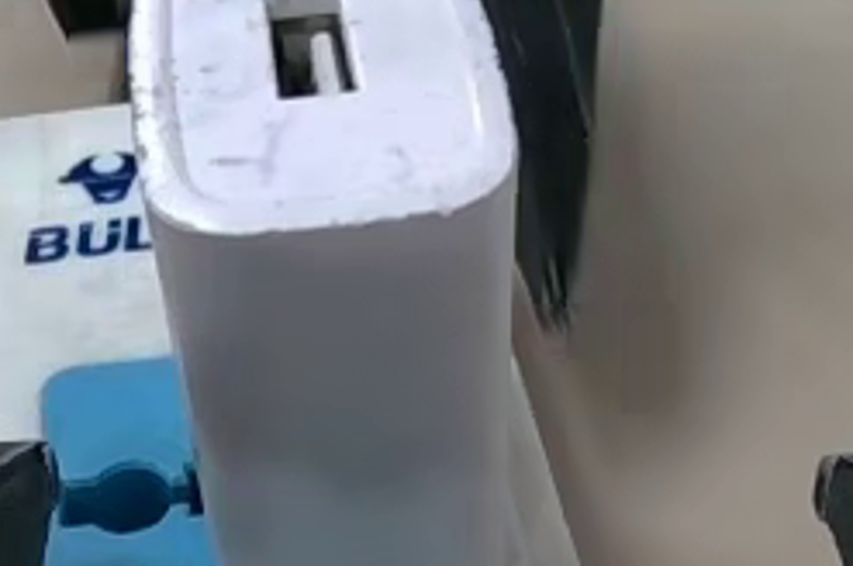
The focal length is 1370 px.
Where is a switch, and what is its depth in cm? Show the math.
Pixel: (315, 257)
Edges: (164, 296), (511, 262)
Span in the image = √((511 - 164)² + (296 - 262)²) = 349 px
Physical span ≈ 2.3 cm
Depth = focal length · physical span / span in the image = 1370 · 2.3 / 349 = 9.0 cm
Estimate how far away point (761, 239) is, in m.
0.178
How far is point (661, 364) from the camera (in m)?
0.163
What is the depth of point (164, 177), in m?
0.088
